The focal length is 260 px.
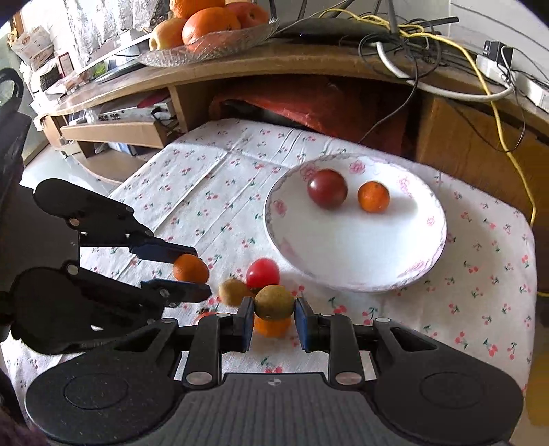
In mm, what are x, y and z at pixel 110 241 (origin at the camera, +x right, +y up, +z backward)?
(-120, 1, -156)

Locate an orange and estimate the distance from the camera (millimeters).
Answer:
[373, 196], 242 millimeters

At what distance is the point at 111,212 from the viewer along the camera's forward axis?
6.32 inches

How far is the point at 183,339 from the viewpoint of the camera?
8.8 cm

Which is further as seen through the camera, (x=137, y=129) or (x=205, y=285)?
(x=137, y=129)

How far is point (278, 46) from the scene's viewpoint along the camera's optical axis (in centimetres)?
30.0

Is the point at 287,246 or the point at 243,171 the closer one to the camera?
the point at 287,246

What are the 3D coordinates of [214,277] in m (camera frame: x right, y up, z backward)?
(-0.060, -0.035, -0.242)

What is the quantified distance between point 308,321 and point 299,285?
0.396 feet

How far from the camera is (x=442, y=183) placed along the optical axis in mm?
267

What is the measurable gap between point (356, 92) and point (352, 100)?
0.02m

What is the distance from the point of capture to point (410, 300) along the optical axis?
0.660 feet

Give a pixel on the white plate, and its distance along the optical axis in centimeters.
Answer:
[360,261], 22.7 centimeters

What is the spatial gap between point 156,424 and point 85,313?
9.6 cm

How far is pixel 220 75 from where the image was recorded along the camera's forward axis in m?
0.31

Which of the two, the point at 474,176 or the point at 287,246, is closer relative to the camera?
the point at 287,246

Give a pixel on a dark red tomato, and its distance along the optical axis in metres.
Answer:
(327,188), 0.250 metres

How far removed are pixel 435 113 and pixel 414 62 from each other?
67 millimetres

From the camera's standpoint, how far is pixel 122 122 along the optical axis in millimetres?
413

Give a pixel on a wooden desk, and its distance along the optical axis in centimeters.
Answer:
[275,62], 25.9 centimeters

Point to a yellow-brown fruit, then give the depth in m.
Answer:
(275, 300), 0.145 m

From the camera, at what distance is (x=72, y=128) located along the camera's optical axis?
1.867 feet
